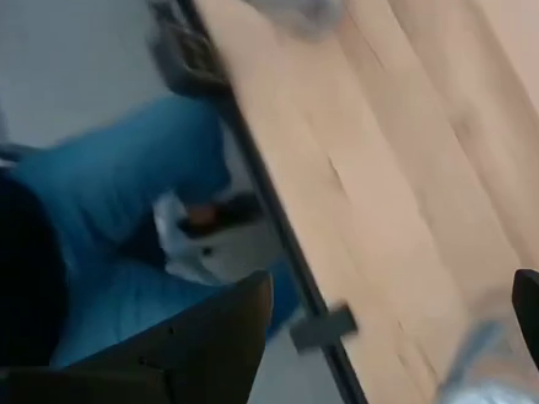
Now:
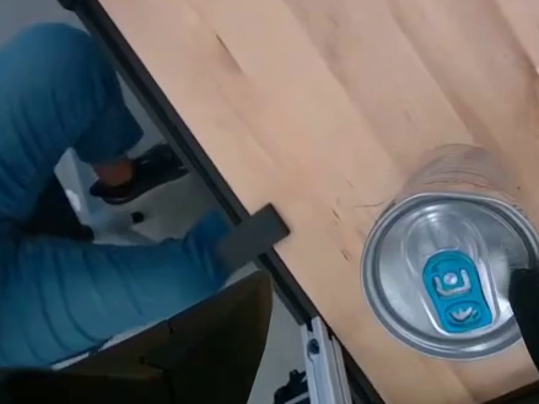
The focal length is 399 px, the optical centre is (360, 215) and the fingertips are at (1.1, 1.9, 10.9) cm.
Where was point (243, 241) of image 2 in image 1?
[317, 331]
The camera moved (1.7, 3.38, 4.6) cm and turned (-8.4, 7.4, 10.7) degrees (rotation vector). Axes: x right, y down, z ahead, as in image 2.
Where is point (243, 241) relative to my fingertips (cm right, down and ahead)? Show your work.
Same point in image 1: (317, 331)
Lens distortion: small
With the camera's turn undone = (317, 331) rotated by (8.4, -7.4, -10.7) degrees = (283, 282)
Parallax in y = 282 − 241 = 41 px
Pixels from centre = 282 − 215 = 67 px
Depth = (focal length × move down − pixels from centre × move ahead) / parallax = (399 × 3.38 − 67 × 4.6) / 41 = (1348.62 − 308.2) / 41 = 1040.42 / 41 = 25.4 cm
Right of the camera = (x − centre x) × depth / focal length = (243 − 360) × 25.4 / 399 = -7.4 cm
Down from the camera = (y − centre y) × depth / focal length = (241 − 215) × 25.4 / 399 = 1.7 cm
From the fingertips = (right, down, depth) − fingertips = (-7.4, 1.7, 25.4) − (1.1, 1.9, 10.9) = (-8.5, -0.2, 14.5) cm
Would closing now pinch that exact spot? no
